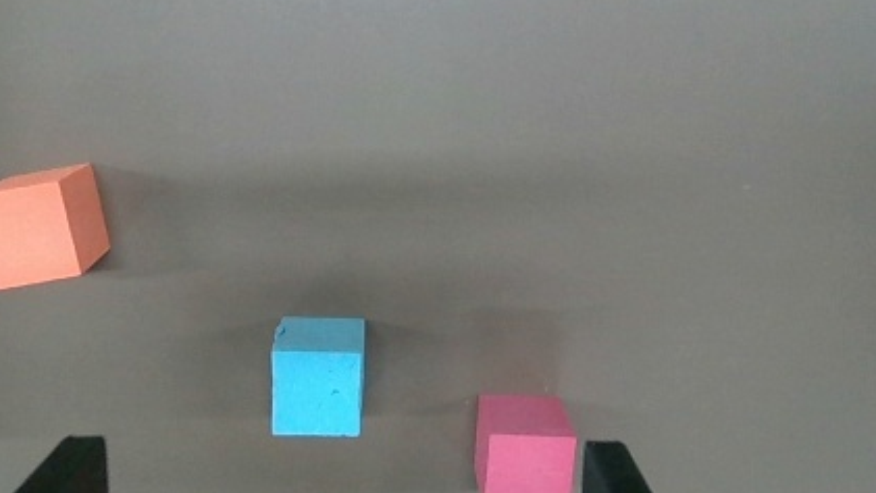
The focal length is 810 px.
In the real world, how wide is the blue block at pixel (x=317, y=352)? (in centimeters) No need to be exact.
6
